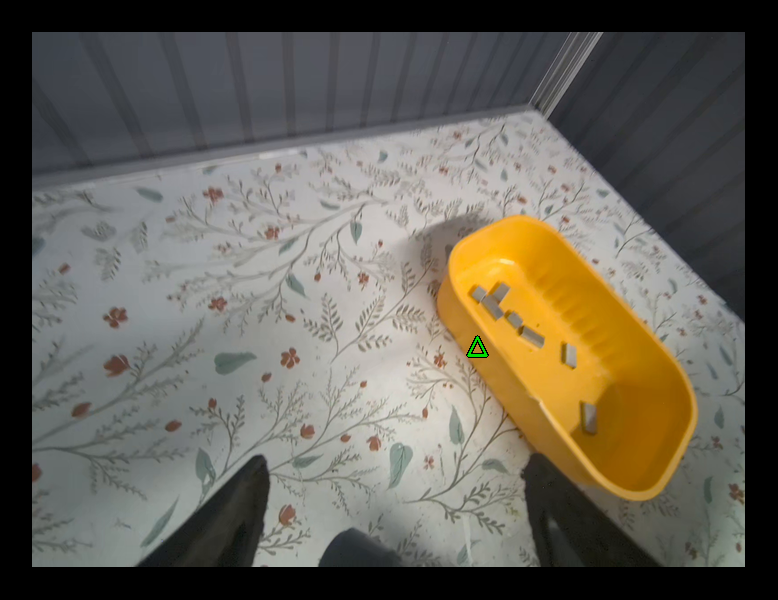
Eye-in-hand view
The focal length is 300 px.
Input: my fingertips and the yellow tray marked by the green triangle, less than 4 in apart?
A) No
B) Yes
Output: A
